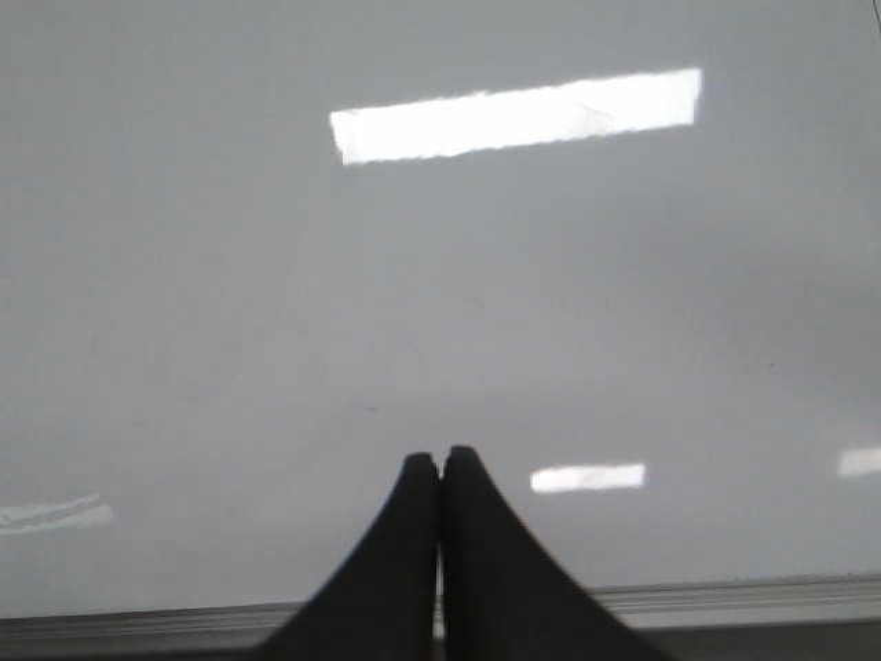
What's the horizontal offset of the whiteboard located at column 207, row 344 from the tool tip in this view?
116 mm to the left
Robot self-check: advance 510 mm in gripper direction; still short of the whiteboard located at column 207, row 344?
no
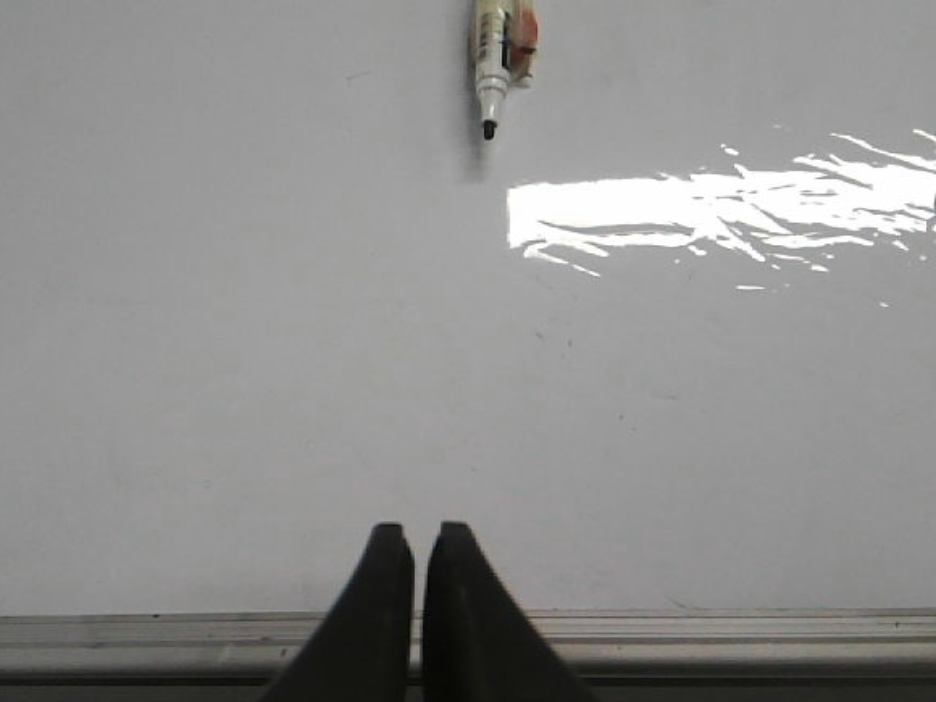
What's the horizontal offset of the marker located at column 501, row 55 from the tool tip in this view?
38 mm to the right
Robot self-check: advance 500 mm in gripper direction; still short of the marker located at column 501, row 55?
no
